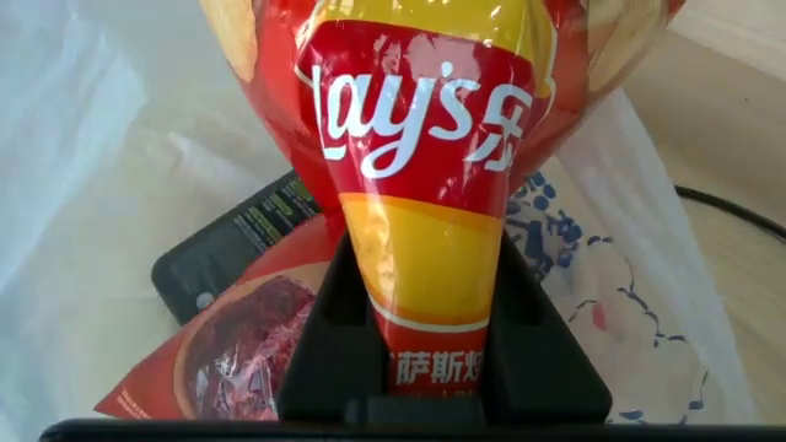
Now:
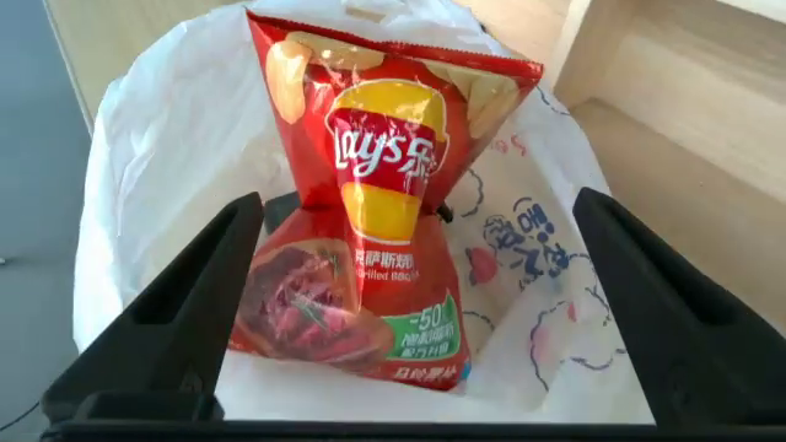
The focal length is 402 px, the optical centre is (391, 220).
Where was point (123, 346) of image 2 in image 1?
on the gripper
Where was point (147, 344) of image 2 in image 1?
on the gripper
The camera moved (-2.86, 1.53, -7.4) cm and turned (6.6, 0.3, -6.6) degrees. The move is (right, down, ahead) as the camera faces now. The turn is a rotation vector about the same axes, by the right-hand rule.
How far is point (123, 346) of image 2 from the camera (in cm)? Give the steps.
In image 1: it moves with the camera, so can't triangulate
Depth ~ 6.9 cm
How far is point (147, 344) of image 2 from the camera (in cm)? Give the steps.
In image 1: it moves with the camera, so can't triangulate
Depth ~ 7.0 cm
